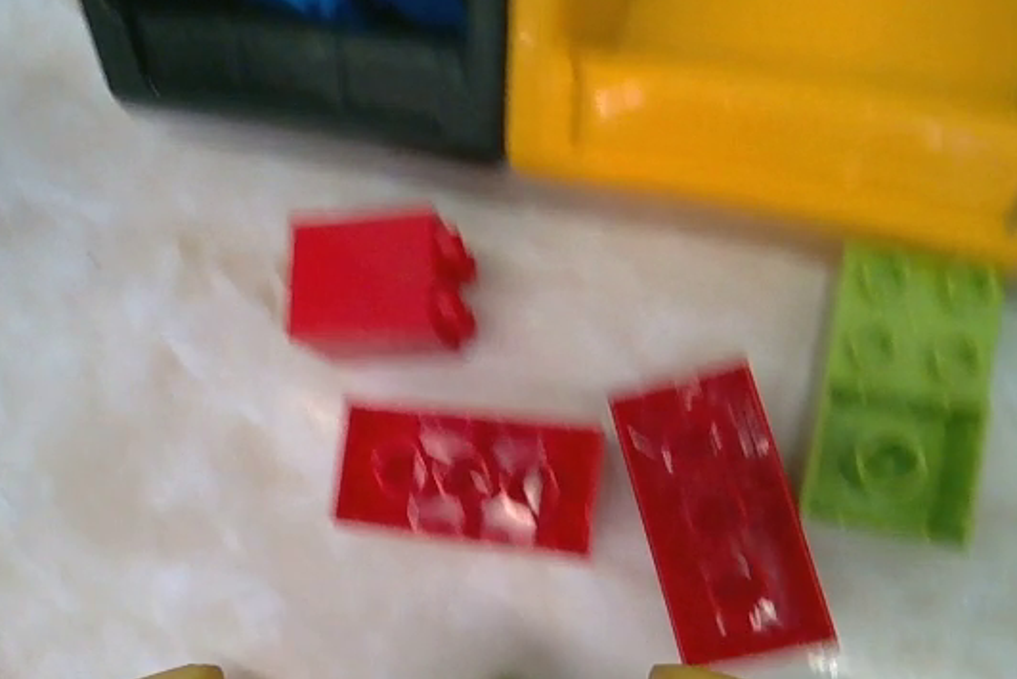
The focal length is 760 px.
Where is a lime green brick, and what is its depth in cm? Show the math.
Pixel: (901, 425)
Edges: (883, 530), (927, 256)
Apparent size = √((927 − 883)² + (530 − 256)²) = 278 px
Physical size ≈ 6.0 cm
Distance from the camera = focal length × physical size / apparent size = 760 × 6.0 / 278 = 16.4 cm
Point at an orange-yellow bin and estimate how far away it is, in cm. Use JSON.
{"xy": [845, 90], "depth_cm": 14.8}
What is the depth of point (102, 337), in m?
0.241
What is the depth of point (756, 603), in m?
0.159
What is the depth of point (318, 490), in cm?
21.4
